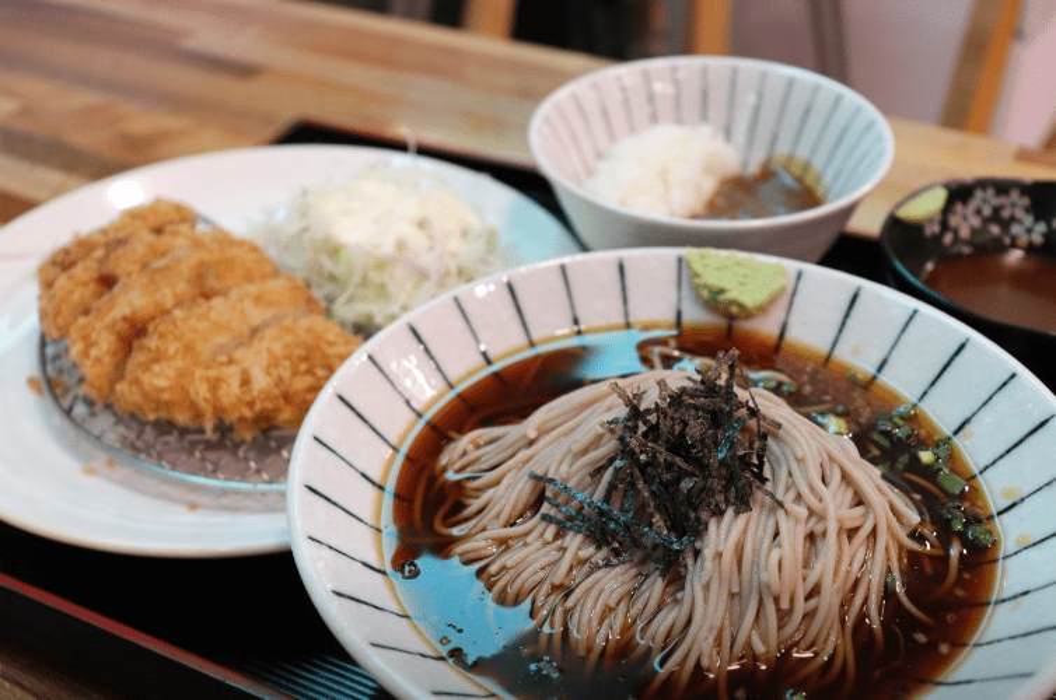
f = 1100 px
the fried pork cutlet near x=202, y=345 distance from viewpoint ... 14 inches
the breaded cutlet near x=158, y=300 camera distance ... 14 inches
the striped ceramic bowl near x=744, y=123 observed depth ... 17 inches
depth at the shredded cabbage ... 17 inches
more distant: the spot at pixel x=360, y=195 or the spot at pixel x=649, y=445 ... the spot at pixel x=360, y=195
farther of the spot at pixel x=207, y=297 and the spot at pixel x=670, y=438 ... the spot at pixel x=207, y=297
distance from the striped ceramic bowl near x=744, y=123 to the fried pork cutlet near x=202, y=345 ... 9 inches
